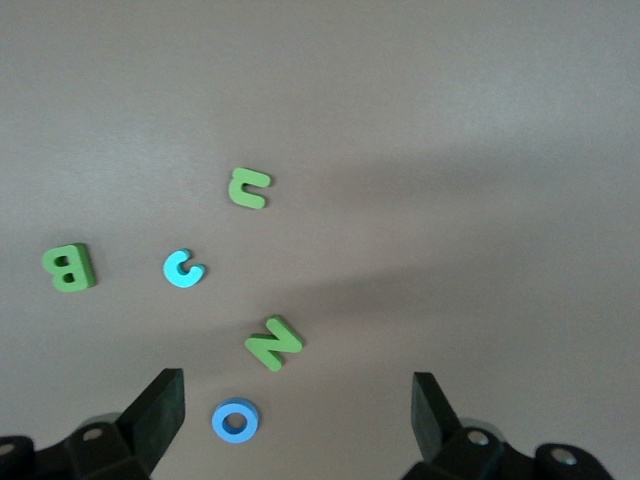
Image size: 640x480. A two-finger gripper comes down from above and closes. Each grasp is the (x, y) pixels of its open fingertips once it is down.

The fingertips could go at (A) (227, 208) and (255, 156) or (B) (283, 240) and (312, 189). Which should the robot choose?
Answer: A

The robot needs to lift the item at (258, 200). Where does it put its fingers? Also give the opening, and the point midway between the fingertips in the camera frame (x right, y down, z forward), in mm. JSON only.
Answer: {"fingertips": [[215, 177], [283, 197]], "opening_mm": 46, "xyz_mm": [-48, -37, 255]}

